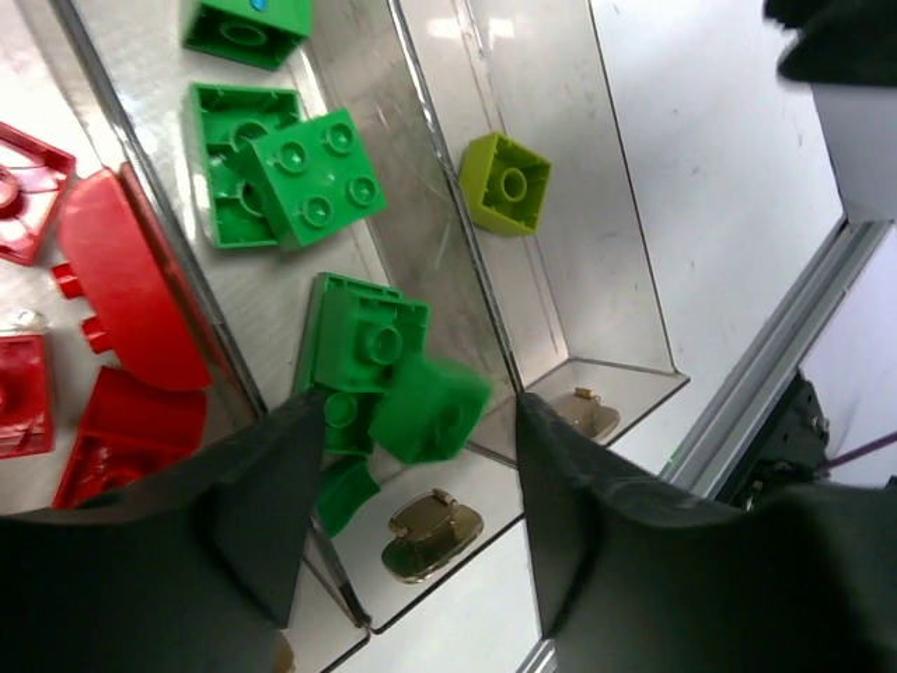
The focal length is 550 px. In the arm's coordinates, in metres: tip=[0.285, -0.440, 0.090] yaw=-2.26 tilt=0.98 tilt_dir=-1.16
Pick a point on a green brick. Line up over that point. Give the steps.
Green brick: pixel (257, 34)
Where the gripper would land: (354, 387)
Offset right in the picture ≈ -0.028 m
Offset up in the picture ≈ 0.110 m
Picture right, in the arm's axes = (cos(yaw), sin(yaw)) = (cos(-2.26), sin(-2.26)) = (-0.636, -0.772)
Picture up, in the arm's axes = (-sin(yaw), cos(yaw)) = (0.772, -0.636)
Move = offset right × picture right + offset up × picture up = -0.028 × (-0.636, -0.772) + 0.110 × (0.772, -0.636) = (0.103, -0.048) m
Goal = tip + move = (0.285, -0.440) + (0.103, -0.048) = (0.388, -0.488) m
Length of the move = √(0.103² + (-0.048)²) = 0.114 m
Lined up to begin with (within 0.02 m)? 0.114 ≥ 0.02, so no
